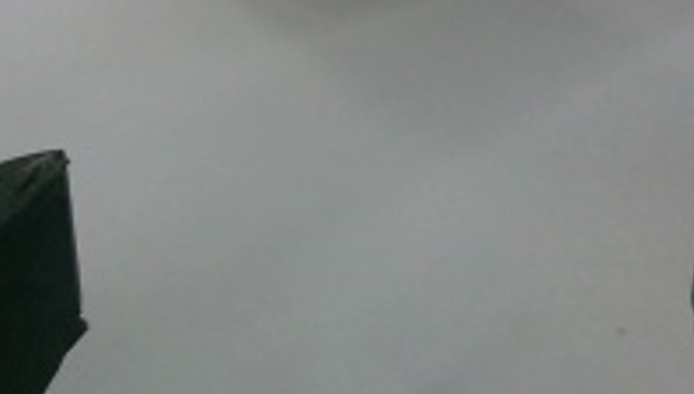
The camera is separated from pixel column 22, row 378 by 0.079 m.
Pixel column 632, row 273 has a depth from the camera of 0.201 m.
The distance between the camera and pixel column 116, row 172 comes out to 0.206 m.
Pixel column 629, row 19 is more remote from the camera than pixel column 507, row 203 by 0.070 m.
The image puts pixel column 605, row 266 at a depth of 0.201 m.
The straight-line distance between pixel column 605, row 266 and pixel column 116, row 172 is 0.133 m.
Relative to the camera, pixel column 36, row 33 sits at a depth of 0.244 m.
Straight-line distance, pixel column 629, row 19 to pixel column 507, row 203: 0.116 m.
